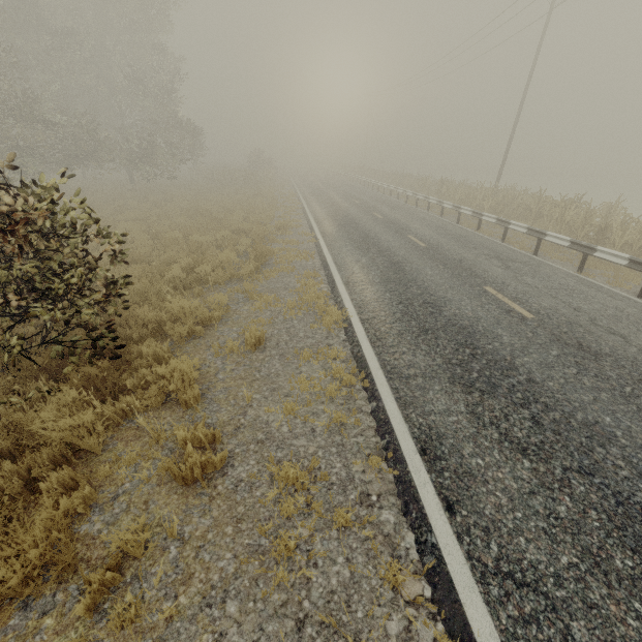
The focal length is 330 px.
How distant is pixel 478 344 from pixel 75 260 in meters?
6.15

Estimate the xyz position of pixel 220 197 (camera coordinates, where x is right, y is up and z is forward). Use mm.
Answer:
(-6944, 8532, 23018)

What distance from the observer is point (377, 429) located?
428cm

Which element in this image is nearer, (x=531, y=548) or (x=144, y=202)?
(x=531, y=548)

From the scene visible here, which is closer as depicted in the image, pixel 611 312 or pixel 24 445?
pixel 24 445

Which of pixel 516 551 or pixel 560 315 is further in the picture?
pixel 560 315

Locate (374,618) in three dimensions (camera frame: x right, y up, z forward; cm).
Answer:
(42, -232, 256)

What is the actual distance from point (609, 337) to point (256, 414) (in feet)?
21.4

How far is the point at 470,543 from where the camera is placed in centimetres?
291

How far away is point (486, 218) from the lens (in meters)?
14.6

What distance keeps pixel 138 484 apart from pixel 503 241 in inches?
592

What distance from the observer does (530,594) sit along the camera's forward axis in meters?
2.55

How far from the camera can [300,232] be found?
15.1 meters

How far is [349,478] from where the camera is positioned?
3.68 meters

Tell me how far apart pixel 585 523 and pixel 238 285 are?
24.9 feet

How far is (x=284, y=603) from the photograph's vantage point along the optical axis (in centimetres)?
265

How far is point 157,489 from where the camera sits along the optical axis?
3529 millimetres

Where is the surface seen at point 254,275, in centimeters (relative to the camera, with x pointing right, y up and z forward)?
(-193, 133, 965)

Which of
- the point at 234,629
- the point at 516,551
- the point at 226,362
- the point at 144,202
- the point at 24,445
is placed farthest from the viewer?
the point at 144,202

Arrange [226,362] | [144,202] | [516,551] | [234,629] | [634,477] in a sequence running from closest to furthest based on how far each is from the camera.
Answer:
[234,629]
[516,551]
[634,477]
[226,362]
[144,202]

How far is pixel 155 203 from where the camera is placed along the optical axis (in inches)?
802

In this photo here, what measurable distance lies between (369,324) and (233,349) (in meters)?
2.69
